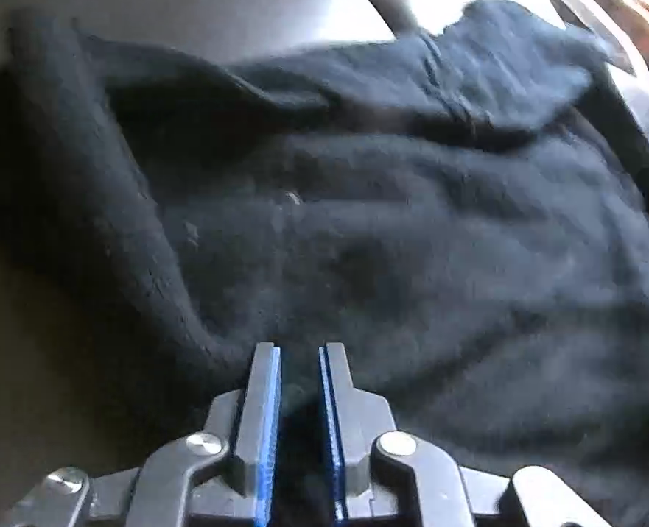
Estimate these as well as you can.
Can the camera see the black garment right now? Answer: yes
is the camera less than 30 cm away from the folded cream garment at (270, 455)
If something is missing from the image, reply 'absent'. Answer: absent
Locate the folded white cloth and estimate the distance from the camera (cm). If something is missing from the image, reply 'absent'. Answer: absent
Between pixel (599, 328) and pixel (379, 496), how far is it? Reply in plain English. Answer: Best guess: 15.6 cm.
